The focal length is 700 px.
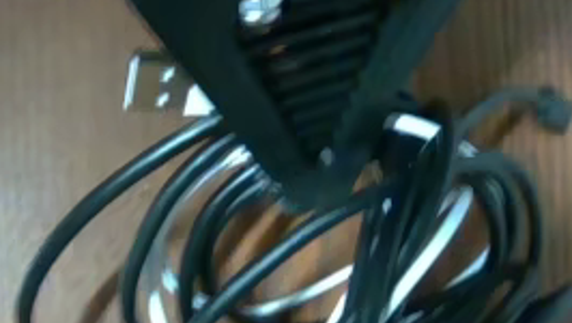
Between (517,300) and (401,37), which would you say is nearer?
(401,37)

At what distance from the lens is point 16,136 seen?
206 millimetres

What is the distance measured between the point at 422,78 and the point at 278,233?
72mm

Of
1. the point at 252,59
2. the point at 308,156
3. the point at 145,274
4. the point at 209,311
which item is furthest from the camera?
the point at 145,274

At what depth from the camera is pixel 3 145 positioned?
0.20 metres

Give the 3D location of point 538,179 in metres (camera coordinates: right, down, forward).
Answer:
(0.090, 0.007, 0.243)

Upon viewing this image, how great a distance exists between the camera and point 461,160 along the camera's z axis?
17.7 cm

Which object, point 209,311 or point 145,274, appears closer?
point 209,311

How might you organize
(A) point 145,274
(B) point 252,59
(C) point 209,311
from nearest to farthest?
1. (B) point 252,59
2. (C) point 209,311
3. (A) point 145,274

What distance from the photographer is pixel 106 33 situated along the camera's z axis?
21.4 centimetres

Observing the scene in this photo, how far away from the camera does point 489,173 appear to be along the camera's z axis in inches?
7.34

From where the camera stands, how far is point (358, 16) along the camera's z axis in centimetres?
11.7

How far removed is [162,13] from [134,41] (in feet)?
0.40

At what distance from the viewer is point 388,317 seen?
168 millimetres

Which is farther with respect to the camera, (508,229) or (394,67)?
(508,229)

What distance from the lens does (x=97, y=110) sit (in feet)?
0.69

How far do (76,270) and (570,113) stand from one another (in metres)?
0.18

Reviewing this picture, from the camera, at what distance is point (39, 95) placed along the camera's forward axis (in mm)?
209

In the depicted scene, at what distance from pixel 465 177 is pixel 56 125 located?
11.8 cm

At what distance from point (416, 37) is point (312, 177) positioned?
1.60 inches

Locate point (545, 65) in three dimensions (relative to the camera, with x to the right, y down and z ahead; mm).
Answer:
(93, -34, 248)

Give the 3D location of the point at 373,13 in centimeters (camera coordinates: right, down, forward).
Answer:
(1.5, -2.4, 11.8)

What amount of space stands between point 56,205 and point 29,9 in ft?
0.19
